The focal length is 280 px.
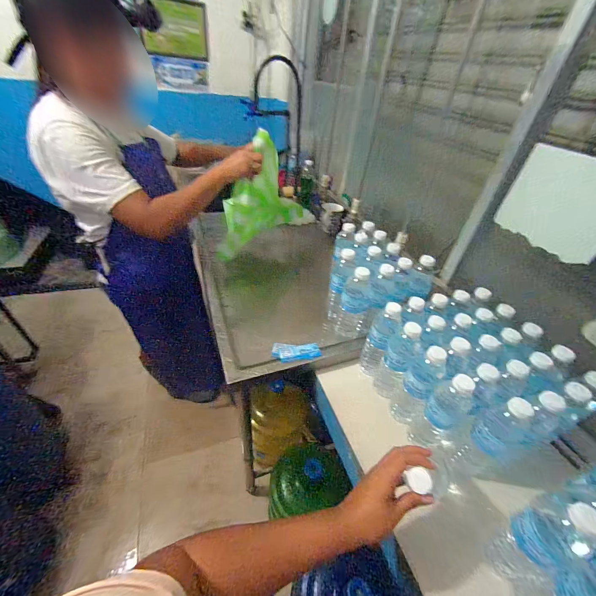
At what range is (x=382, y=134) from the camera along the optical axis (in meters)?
1.19

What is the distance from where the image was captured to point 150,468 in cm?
127.6

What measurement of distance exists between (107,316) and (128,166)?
148.0 cm

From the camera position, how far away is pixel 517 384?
48.2cm

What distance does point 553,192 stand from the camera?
0.55 meters

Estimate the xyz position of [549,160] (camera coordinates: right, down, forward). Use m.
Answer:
(0.481, -0.262, 0.535)

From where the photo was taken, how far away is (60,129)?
23.54 inches

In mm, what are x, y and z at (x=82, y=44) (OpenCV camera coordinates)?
(-483, -566, 626)

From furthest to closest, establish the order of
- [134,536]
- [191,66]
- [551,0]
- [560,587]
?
1. [191,66]
2. [134,536]
3. [551,0]
4. [560,587]

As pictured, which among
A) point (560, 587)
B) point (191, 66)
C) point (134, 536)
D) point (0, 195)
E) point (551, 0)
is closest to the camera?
point (560, 587)

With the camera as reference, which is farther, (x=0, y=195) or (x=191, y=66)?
(x=0, y=195)

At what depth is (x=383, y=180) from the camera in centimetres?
124.1

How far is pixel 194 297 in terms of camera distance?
3.777 feet

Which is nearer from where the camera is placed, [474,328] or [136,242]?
[474,328]

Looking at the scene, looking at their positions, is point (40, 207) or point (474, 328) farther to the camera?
point (40, 207)

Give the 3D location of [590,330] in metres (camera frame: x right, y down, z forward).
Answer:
(0.545, 0.061, 0.522)

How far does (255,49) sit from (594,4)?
58.09 inches

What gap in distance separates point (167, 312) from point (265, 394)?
0.51 meters

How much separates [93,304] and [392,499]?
6.820 ft

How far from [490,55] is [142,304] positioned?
133.4 centimetres

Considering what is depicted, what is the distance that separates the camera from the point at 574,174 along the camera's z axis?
50.7 cm

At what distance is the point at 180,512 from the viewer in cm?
116.8

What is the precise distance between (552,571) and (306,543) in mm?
315
